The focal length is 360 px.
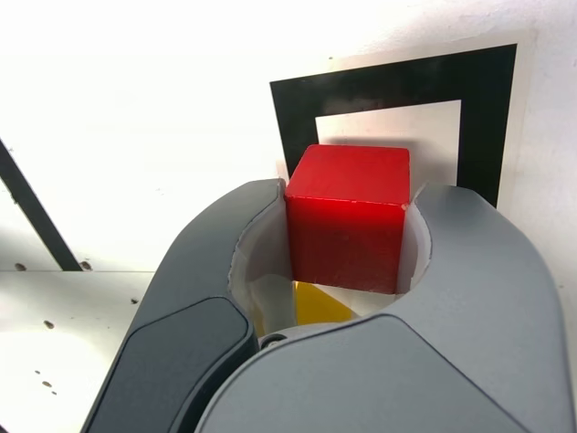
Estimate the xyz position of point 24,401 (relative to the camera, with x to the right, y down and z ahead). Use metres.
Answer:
(-0.312, 0.218, 0.417)

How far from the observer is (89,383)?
354 millimetres

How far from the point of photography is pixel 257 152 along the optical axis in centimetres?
17.8

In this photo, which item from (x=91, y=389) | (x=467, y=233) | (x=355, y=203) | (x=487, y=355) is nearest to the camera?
(x=487, y=355)

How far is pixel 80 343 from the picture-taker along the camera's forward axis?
1.040 ft

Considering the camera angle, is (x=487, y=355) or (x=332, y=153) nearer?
(x=487, y=355)

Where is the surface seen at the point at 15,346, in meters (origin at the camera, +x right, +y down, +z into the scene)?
(-0.270, 0.129, 0.348)

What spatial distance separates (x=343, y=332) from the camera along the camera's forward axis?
0.209ft

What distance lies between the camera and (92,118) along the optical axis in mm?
188

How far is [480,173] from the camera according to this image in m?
0.16

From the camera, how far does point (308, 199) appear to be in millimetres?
118

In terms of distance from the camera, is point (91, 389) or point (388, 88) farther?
point (91, 389)

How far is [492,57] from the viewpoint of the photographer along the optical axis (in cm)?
13.5

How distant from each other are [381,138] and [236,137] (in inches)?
2.74

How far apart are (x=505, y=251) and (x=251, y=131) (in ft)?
0.41

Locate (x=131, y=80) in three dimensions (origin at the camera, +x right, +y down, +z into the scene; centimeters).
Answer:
(-7.6, -6.6, 17.2)

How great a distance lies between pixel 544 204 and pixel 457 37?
86 millimetres

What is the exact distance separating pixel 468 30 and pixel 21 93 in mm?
218

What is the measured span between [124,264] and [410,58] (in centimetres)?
21.5

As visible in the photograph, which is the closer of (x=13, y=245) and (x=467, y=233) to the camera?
(x=467, y=233)

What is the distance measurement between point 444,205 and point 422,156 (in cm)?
7.1

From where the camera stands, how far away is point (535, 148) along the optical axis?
0.15 m

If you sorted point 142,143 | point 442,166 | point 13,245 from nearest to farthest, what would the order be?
point 442,166, point 142,143, point 13,245
